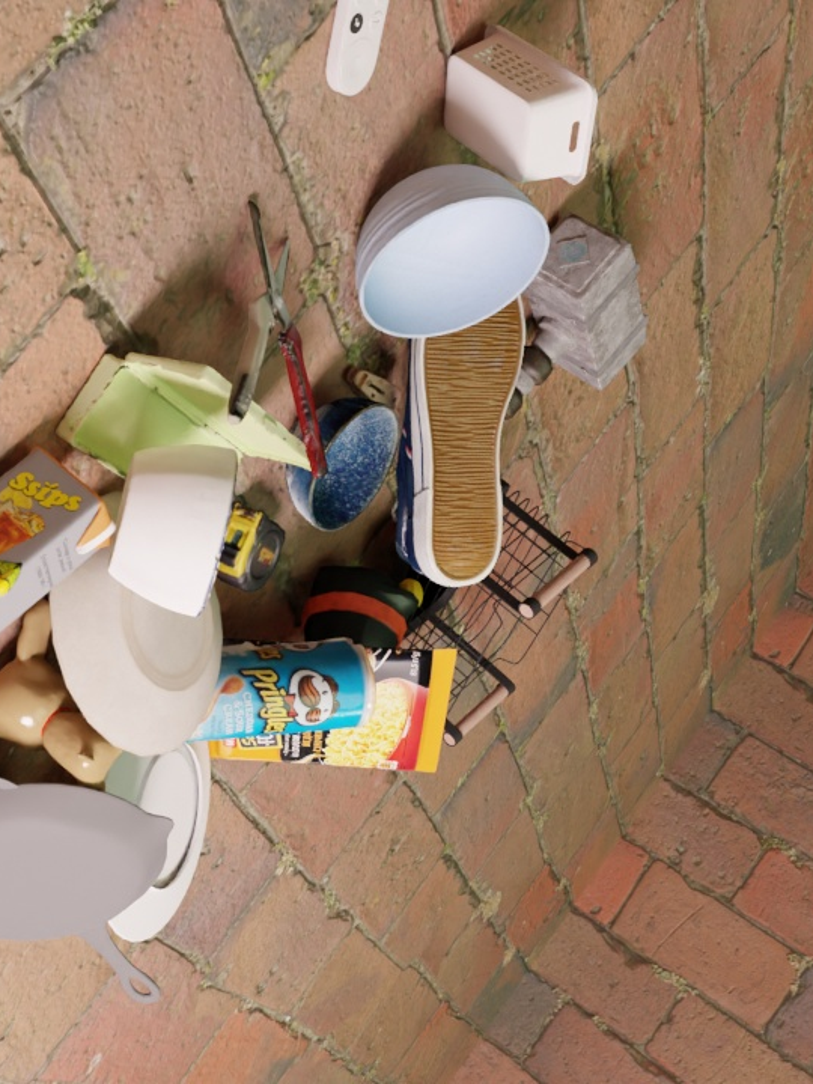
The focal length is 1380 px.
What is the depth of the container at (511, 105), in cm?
103.1
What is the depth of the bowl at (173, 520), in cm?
90.7
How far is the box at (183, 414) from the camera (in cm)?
96.8
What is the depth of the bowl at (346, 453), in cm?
112.5
